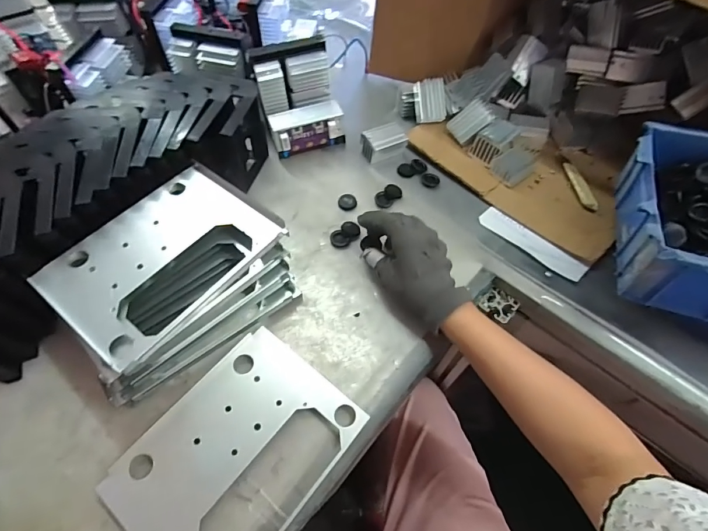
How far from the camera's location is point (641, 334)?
449 mm

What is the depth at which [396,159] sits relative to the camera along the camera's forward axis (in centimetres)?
58.4

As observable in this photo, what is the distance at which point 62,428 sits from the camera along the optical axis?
1.252 ft

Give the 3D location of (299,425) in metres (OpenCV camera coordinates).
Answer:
(-0.052, 0.152, 0.381)

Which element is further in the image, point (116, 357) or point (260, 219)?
point (260, 219)

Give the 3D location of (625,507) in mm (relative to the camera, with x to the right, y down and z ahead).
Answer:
(191, 170, 282)

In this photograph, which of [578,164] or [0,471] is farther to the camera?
[578,164]

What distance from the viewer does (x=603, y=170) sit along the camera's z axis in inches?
22.94

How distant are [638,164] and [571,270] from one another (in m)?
0.136

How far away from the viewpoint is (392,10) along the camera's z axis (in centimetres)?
58.9

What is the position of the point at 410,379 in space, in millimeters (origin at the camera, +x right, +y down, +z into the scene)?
(60, 121, 426)

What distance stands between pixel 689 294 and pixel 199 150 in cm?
52.7

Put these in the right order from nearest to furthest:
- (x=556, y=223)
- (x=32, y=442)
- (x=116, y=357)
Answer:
1. (x=116, y=357)
2. (x=32, y=442)
3. (x=556, y=223)

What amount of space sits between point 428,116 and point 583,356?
0.388m

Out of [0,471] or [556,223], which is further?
[556,223]

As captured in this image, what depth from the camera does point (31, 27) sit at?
0.653m

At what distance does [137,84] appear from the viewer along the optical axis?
1.595ft

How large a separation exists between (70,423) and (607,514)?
1.536 ft

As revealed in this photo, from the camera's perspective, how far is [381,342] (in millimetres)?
433

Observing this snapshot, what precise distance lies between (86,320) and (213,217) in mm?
151

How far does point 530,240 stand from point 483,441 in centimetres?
31.6

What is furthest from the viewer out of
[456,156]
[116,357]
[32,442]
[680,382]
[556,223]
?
[456,156]

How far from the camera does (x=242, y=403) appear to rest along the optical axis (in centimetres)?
38.4
